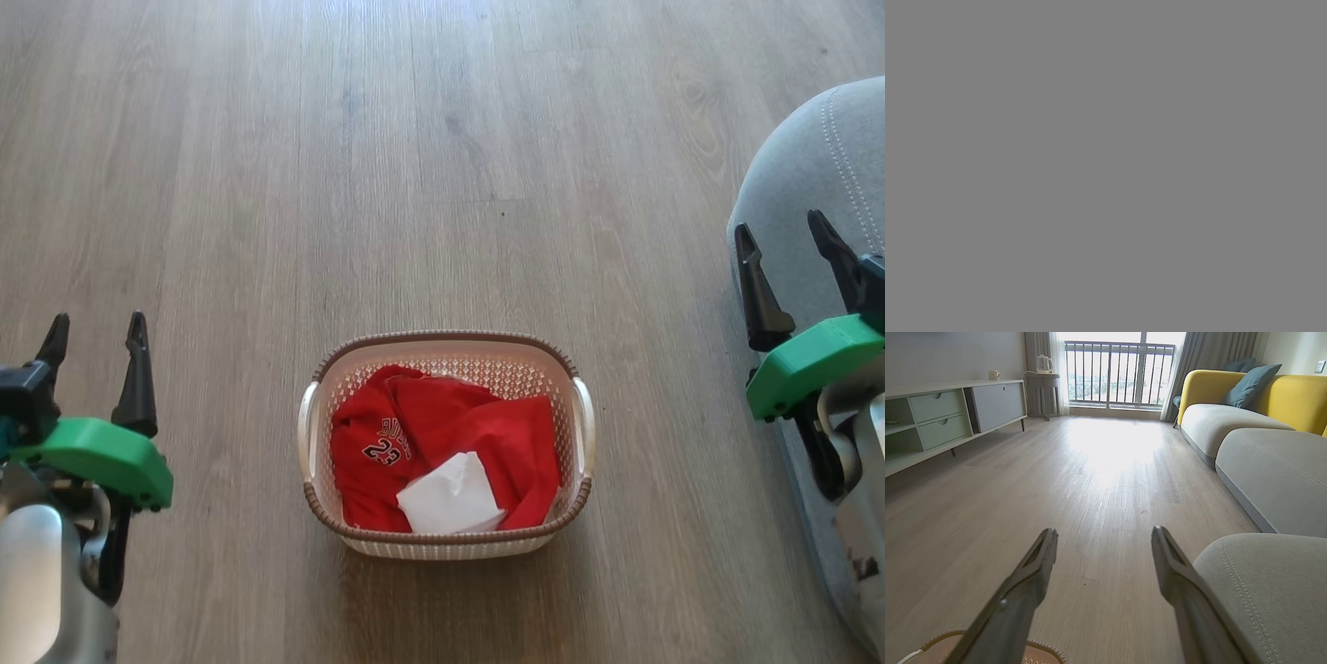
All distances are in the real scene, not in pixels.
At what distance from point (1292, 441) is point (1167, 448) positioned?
111.8 cm

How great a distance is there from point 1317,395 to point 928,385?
2406 mm

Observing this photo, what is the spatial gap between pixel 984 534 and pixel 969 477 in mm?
670

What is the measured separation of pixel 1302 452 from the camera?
3.109 ft

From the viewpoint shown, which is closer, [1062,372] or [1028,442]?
[1028,442]

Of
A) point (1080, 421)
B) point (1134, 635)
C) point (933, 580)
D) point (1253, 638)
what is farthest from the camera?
point (1080, 421)

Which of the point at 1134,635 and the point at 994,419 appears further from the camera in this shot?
the point at 994,419

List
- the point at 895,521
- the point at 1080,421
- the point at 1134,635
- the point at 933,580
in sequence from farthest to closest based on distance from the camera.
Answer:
the point at 1080,421
the point at 895,521
the point at 933,580
the point at 1134,635

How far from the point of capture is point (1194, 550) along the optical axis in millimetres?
945

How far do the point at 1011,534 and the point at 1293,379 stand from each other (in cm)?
212.3

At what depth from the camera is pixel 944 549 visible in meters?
0.897

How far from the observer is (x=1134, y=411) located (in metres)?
3.464

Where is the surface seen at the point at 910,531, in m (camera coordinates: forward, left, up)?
(0.985, 0.841, -0.145)

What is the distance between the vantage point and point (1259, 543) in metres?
0.425

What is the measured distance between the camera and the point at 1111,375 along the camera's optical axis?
3406 mm

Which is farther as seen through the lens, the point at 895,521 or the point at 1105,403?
the point at 1105,403

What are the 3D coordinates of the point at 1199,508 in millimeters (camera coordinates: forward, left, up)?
(1229, -481, -56)

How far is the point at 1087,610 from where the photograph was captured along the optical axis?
27.40 inches

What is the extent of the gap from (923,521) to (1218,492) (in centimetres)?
154.0

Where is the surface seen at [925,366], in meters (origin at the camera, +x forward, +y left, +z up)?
(1.641, 1.314, 0.956)

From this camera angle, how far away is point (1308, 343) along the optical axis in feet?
6.447

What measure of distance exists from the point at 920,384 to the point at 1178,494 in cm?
192.3

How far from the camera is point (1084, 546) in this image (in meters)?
0.941
